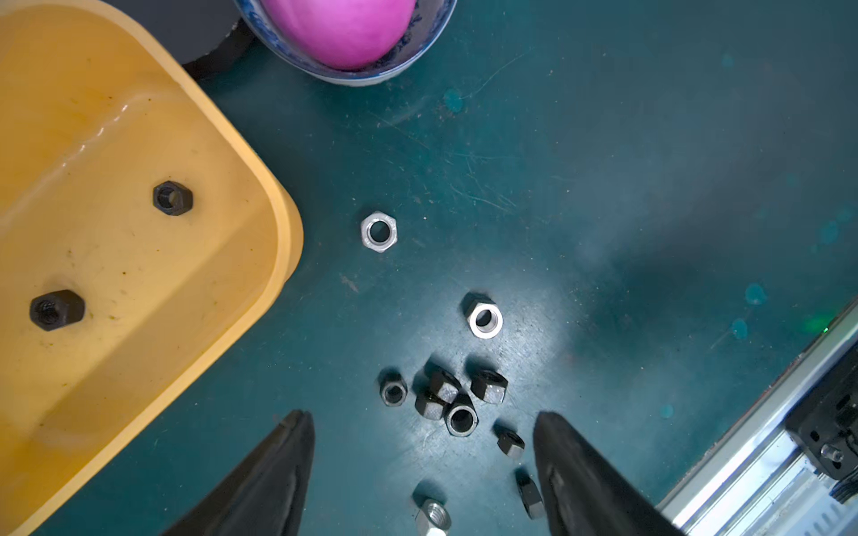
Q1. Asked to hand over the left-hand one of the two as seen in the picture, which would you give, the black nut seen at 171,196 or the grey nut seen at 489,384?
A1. the black nut

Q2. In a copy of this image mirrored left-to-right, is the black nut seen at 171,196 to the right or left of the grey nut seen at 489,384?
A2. right

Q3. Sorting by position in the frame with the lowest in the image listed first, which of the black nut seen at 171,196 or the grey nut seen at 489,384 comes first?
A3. the grey nut

